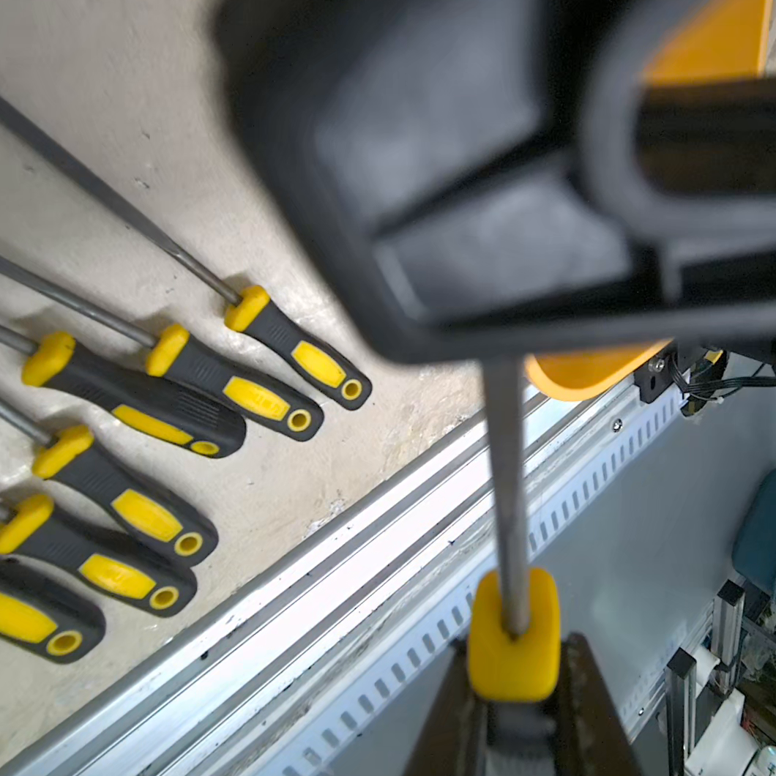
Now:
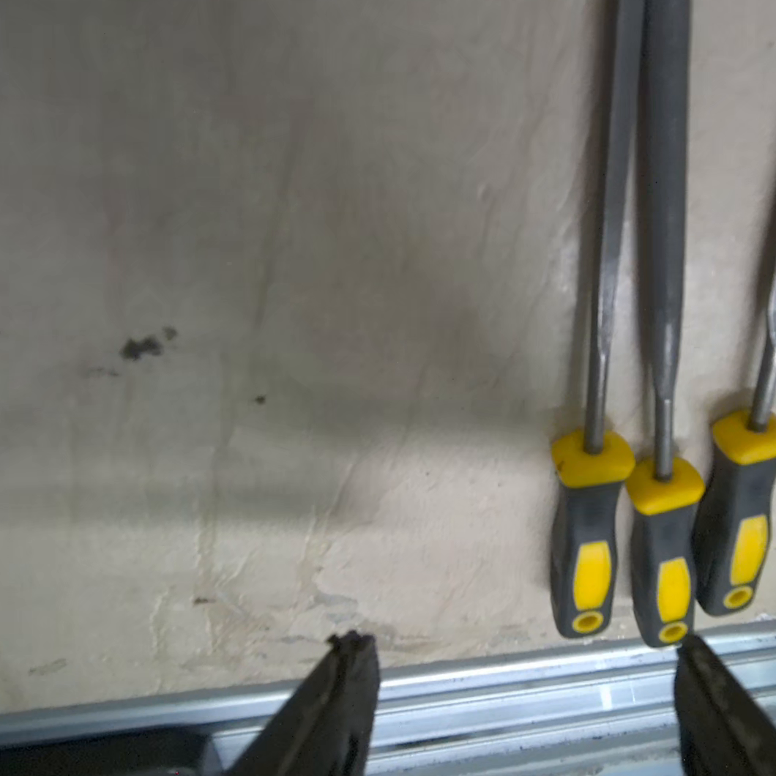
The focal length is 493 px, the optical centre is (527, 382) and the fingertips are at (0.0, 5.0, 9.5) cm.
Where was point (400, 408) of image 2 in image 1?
out of view
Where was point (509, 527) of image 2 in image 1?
out of view
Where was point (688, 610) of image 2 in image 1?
[161, 578]
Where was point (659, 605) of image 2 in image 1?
[118, 593]
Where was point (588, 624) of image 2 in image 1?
[69, 643]
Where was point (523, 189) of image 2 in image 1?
out of view
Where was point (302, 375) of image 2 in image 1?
out of view
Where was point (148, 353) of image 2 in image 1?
out of view
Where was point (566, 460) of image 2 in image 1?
out of view
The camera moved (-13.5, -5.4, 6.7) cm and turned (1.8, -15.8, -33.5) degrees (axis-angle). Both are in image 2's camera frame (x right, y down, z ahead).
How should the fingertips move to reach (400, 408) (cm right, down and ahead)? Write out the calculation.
In image 1: out of view, so can't triangulate
Depth ~ 9.5 cm
Right of the camera = (x - centre x) * depth / focal length = (400 - 527) * 9.5 / 493 = -2.4 cm
Down from the camera = (y - centre y) * depth / focal length = (408 - 382) * 9.5 / 493 = 0.5 cm
Offset = (right, down, depth) - fingertips = (-2.4, 0.5, 9.5) - (0.0, 5.0, 9.5) = (-2.4, -4.5, 0.0) cm
Between the fingers? no
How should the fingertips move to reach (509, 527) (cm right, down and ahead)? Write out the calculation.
In image 1: out of view, so can't triangulate
Depth ~ 12.0 cm
Right of the camera ~ -0.5 cm
Down from the camera ~ 3.3 cm
Offset = (right, down, depth) - fingertips = (-0.5, 3.3, 12.0) - (0.0, 5.0, 9.5) = (-0.5, -1.7, 2.5) cm
Between the fingers? no
